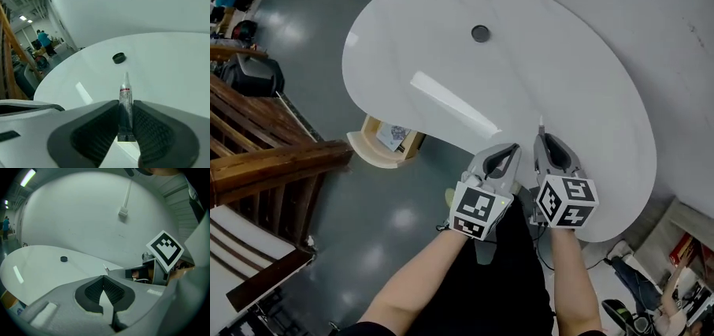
Question: Which would the camera see as farther away: the slim makeup tube at x=124, y=98 or the point at x=209, y=16?
Answer: the point at x=209, y=16

Question: Which one is more in the foreground, the point at x=163, y=5 or the point at x=97, y=35?
Answer: the point at x=163, y=5

Question: How far does the camera sit from the point at x=30, y=72? Spell it out.
Answer: two hundred twenty-three centimetres

Question: What's the camera-distance offset of the point at x=186, y=46 beyond the point at x=118, y=112? Spell it out.
Answer: seventeen centimetres

Question: the depth at the point at x=23, y=43? Spell it out.
Answer: four hundred twenty-nine centimetres

Question: If you stretched a string from the point at x=23, y=43 straight to the point at x=30, y=72, how long would it be? Spell it out.
Answer: three hundred seventeen centimetres

Question: Tell me the distance between the point at x=186, y=46 and the slim makeup tube at x=124, y=98. Spell it out.
Answer: thirty-two centimetres

